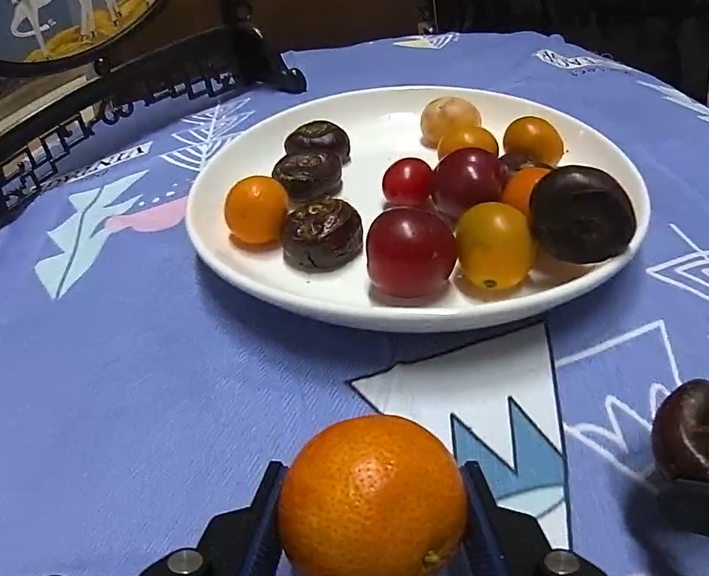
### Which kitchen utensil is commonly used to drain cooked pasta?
A colander.

### I'd like to know which is nearer the camera: the blue cloth seen at [77, 408] or the spot at [575, 495]. Return JSON.
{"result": "spot at [575, 495]"}

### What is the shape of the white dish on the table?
The white dish is round.

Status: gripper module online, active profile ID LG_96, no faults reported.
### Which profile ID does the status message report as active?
The active profile ID is LG_96.

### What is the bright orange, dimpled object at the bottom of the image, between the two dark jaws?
It appears to be a citrus fruit, such as an orange or a mandarin.

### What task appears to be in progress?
Picking up or placing fruit.

### From where the camera sits, does the spot at [175, 25] lie nearer than the spot at [664, 396]? Return JSON.
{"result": false}

